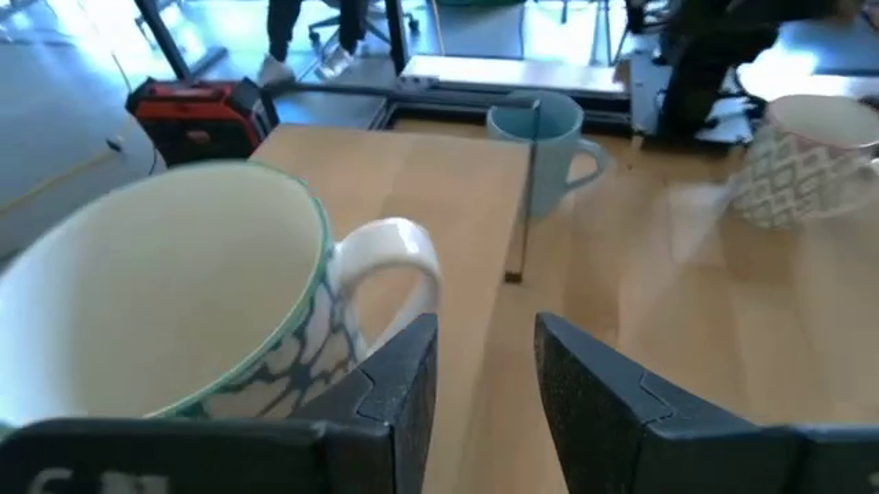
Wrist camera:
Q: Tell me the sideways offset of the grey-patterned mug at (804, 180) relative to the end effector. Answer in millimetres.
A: For the grey-patterned mug at (804, 180): 297 millimetres to the right.
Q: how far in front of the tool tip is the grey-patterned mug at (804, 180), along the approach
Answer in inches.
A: Approx. 11.0 inches.
